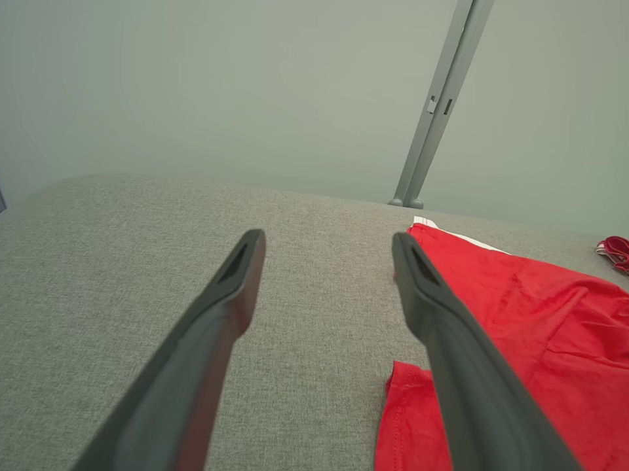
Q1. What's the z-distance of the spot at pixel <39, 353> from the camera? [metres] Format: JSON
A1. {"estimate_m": 0.196}

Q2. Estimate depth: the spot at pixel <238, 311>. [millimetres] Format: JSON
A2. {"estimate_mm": 83}

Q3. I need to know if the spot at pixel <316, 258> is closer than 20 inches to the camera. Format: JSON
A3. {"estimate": true}

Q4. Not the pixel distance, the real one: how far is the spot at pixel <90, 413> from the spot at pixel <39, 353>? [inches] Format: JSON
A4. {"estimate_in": 2.2}

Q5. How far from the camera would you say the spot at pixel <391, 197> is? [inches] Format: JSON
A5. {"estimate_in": 29.1}

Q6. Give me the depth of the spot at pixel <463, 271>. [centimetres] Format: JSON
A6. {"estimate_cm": 32.6}

